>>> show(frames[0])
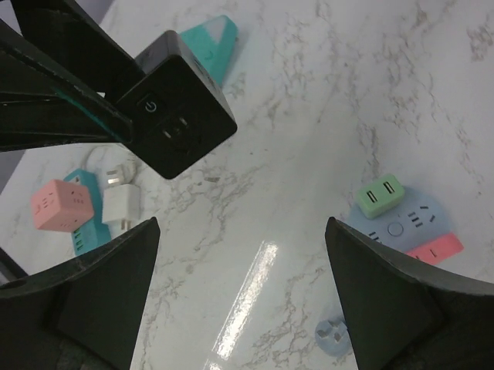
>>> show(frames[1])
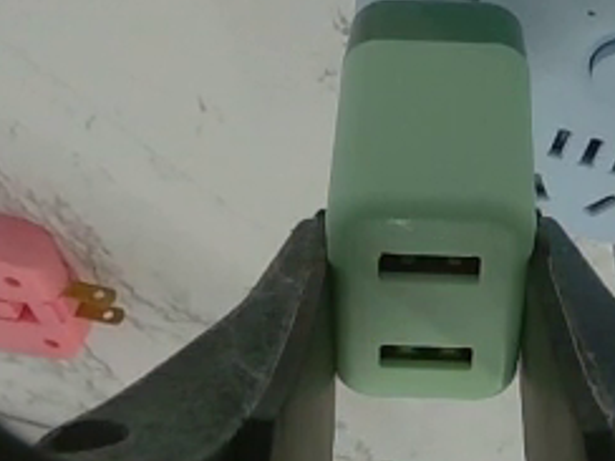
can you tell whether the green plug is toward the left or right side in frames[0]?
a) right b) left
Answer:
a) right
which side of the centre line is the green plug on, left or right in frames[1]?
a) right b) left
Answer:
a) right
